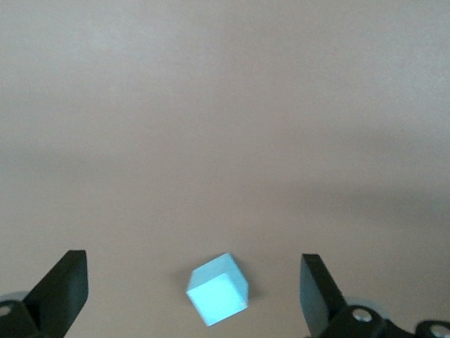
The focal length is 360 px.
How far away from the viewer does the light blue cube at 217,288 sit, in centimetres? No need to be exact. The light blue cube at 217,288 is at a depth of 48 centimetres.
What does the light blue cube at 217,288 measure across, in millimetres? Side to side, the width of the light blue cube at 217,288 is about 84 millimetres.
